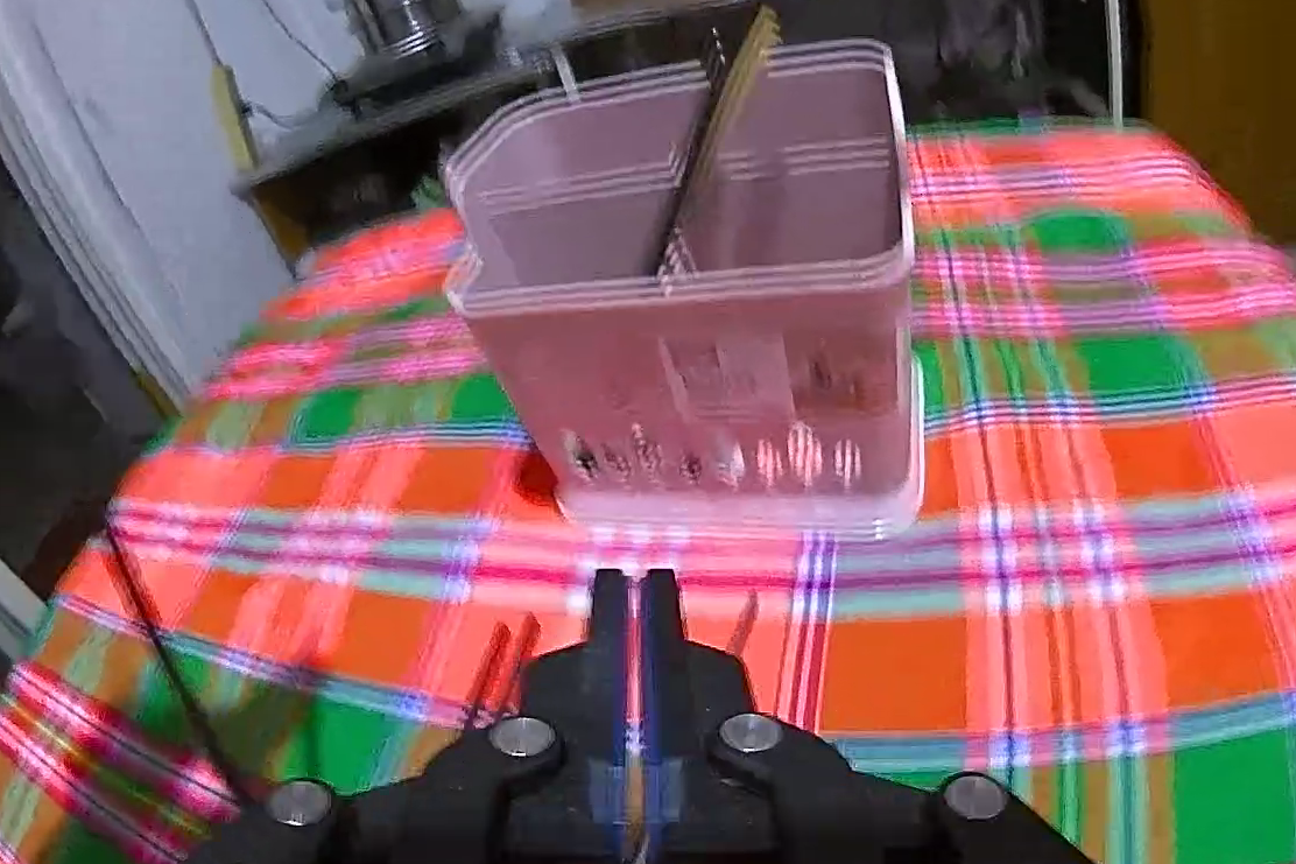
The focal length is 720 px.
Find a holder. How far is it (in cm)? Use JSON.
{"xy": [725, 351], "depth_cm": 20.7}
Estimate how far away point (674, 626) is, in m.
0.101
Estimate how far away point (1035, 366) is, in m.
0.268
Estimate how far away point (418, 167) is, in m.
1.425
